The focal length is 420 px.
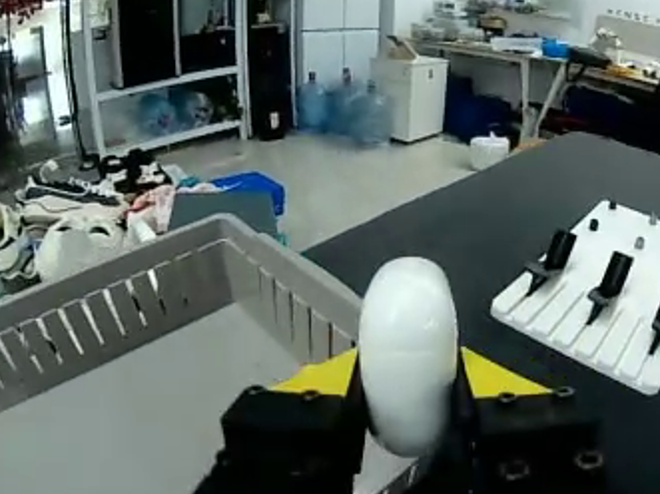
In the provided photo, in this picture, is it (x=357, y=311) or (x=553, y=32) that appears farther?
(x=553, y=32)

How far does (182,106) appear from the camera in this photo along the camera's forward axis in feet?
9.661

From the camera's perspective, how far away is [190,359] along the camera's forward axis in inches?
12.05

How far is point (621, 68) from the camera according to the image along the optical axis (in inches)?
80.15

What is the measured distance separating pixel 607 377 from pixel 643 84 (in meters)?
2.526

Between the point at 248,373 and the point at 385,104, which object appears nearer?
the point at 248,373

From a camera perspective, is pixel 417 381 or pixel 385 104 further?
pixel 385 104

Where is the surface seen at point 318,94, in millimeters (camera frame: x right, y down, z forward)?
(-118, -1162, 3099)

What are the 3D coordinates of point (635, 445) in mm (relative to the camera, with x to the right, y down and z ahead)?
(186, 139, 199)

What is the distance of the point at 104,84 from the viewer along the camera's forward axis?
8.269 ft

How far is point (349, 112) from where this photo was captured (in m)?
2.981

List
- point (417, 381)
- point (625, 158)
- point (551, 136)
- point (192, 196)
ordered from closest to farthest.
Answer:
point (417, 381), point (625, 158), point (192, 196), point (551, 136)

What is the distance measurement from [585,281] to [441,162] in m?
2.510

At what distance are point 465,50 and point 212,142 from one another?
211.7 centimetres

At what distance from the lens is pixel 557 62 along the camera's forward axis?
235.7 centimetres

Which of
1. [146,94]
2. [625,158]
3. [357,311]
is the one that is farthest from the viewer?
[146,94]

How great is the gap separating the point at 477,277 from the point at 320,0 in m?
3.245

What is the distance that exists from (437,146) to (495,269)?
2785 mm

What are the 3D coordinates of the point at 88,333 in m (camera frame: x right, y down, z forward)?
(-0.189, 0.071, 0.283)

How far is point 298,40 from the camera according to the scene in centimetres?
306.6

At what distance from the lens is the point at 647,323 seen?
27.9cm

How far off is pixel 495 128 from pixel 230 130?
215.8 cm

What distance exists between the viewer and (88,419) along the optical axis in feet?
0.822
